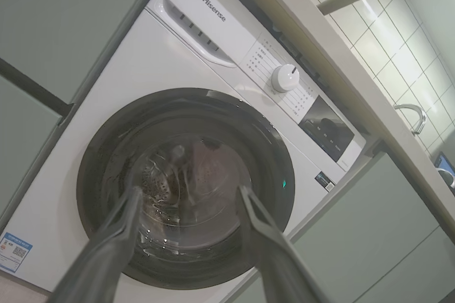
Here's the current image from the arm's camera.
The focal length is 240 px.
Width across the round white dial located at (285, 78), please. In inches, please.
The round white dial located at (285, 78): about 2.5 inches.
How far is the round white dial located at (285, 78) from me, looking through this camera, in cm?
50.1 centimeters from the camera.
